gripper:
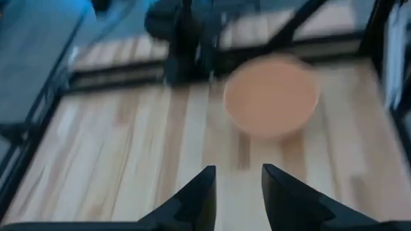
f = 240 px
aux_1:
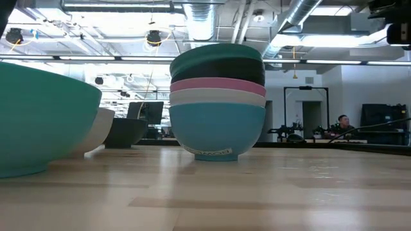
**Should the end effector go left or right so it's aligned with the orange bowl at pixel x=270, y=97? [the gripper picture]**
right

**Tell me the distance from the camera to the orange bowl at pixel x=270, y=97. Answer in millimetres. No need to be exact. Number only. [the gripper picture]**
410

